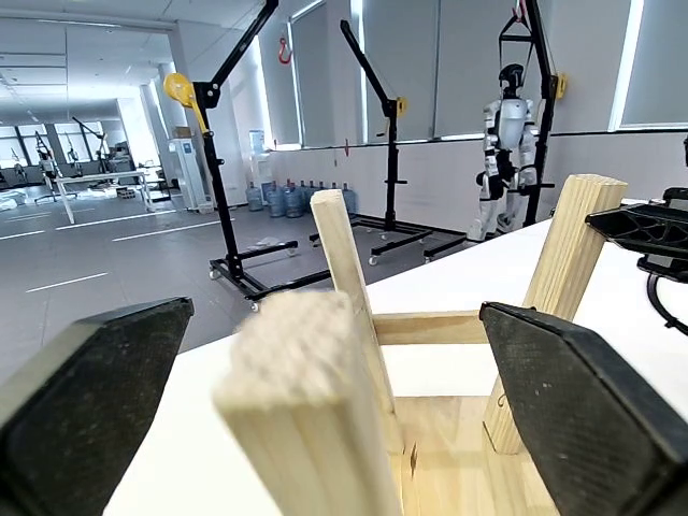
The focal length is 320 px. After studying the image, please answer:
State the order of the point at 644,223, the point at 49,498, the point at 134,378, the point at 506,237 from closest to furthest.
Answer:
the point at 49,498 → the point at 134,378 → the point at 644,223 → the point at 506,237

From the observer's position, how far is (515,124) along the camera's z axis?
1.807 meters

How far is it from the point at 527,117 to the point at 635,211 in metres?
2.072

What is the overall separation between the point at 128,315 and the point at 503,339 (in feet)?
0.298

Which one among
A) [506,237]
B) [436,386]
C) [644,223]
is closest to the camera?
[644,223]

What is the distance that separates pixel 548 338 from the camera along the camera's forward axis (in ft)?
0.221

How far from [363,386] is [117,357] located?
5.9 cm

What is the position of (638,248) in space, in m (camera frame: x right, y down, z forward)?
(0.165, -0.019, 0.183)

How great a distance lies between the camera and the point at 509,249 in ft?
2.492

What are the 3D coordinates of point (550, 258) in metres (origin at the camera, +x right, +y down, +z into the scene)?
(0.130, -0.015, 0.206)

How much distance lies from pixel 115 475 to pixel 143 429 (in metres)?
0.012

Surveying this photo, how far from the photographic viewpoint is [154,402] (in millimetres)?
80

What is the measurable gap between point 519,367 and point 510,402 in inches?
0.49

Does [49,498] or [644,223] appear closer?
[49,498]

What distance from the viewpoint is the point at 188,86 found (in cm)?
167.9

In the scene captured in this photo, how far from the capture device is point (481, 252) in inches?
29.70

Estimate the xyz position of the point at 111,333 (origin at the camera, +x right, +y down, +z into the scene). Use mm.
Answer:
(-46, 10, 65)

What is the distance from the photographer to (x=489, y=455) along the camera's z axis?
26.7 cm

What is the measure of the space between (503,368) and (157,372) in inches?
3.51

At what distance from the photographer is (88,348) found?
0.059 metres

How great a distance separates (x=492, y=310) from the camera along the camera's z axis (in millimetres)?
92

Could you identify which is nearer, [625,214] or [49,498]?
[49,498]

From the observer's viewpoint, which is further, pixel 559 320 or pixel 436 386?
pixel 436 386
